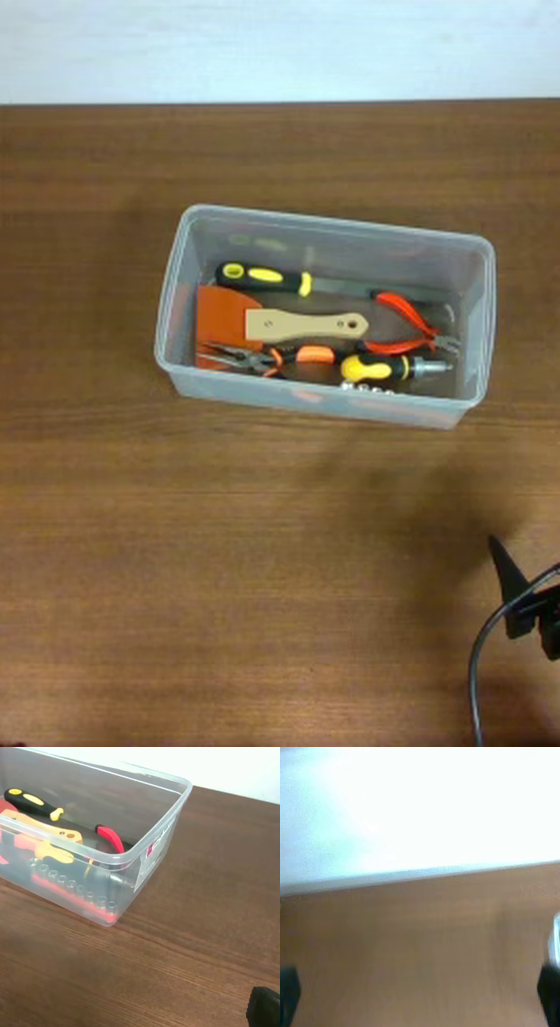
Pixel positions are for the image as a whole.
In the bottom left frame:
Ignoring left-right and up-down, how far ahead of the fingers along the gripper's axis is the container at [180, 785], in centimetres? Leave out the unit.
27.5

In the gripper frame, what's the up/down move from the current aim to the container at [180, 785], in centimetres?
5.8 up

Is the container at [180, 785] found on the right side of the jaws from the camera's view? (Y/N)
Y

